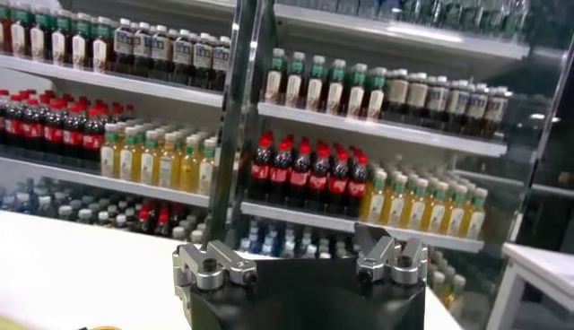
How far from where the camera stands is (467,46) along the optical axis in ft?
3.313

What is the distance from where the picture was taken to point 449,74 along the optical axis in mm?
1260

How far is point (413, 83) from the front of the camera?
1012mm

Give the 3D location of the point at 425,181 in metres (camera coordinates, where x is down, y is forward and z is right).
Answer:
(0.046, 1.050, 0.480)

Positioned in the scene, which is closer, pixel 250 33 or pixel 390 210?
pixel 250 33

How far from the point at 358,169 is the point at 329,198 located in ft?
0.483

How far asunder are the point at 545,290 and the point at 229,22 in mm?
1355

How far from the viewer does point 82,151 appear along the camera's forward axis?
107.4 cm

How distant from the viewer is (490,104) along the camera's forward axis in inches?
39.94

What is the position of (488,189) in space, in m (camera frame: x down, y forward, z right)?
(0.078, 1.087, 0.730)

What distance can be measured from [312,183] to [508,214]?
659 mm

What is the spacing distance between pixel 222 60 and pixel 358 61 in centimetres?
59.1

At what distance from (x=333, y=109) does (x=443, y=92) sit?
14.90 inches

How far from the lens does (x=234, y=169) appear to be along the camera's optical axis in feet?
3.130

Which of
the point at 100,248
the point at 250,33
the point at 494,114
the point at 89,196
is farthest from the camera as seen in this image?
the point at 89,196

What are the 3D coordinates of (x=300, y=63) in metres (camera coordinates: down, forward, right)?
(-0.364, 1.026, 0.037)

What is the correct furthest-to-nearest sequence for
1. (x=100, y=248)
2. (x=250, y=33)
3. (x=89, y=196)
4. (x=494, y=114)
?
(x=89, y=196) → (x=494, y=114) → (x=250, y=33) → (x=100, y=248)

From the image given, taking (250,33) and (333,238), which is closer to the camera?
(250,33)

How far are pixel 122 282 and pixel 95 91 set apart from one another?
1238 mm

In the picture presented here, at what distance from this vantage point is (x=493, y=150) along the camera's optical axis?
1.035m

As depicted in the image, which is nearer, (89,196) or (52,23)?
(52,23)

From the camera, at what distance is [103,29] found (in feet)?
3.335

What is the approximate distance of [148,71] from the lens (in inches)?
41.37
